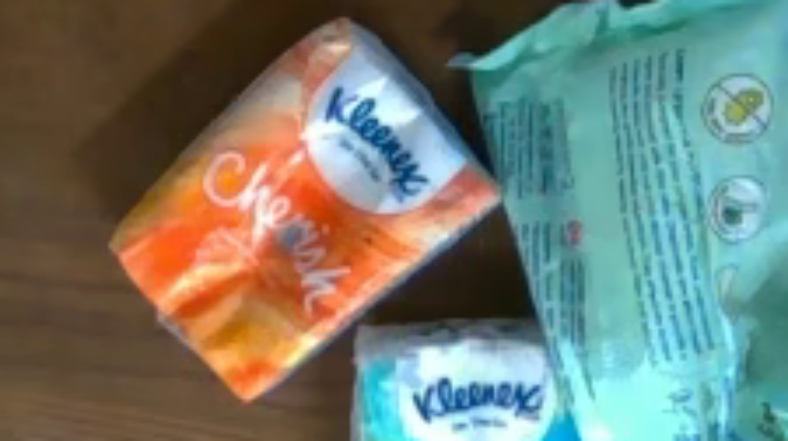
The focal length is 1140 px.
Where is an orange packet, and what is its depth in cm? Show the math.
Location: (330, 183)
Opposite edges: (159, 316), (428, 98)
Span in pixels = √((428 - 159)² + (316 - 98)²) = 346 px
Physical span ≈ 7.8 cm
Distance from the camera = focal length · physical span / span in pixels = 1140 · 7.8 / 346 = 25.7 cm
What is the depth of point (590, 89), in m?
0.23
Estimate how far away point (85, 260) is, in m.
0.28
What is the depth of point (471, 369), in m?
0.25
